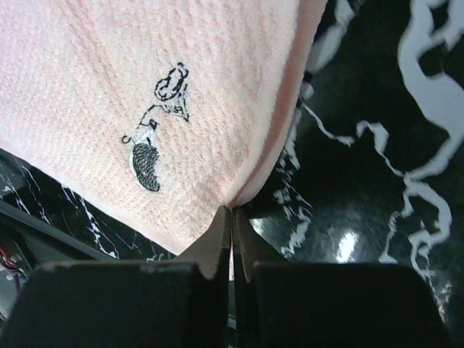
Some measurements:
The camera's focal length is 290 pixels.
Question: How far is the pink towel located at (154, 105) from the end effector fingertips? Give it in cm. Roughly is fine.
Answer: 7 centimeters, roughly.

